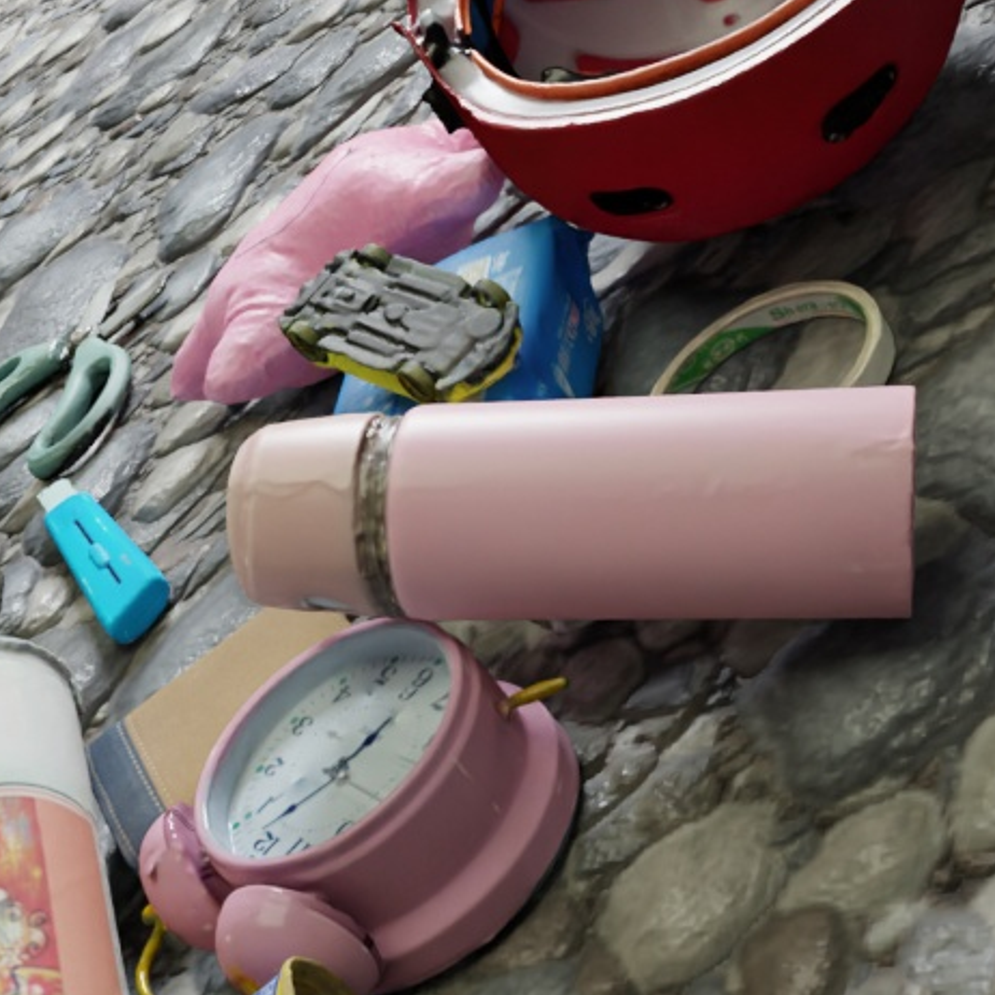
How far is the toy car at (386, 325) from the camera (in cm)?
71.5
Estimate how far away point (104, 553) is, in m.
0.897
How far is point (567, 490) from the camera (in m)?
0.559
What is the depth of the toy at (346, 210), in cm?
87.4
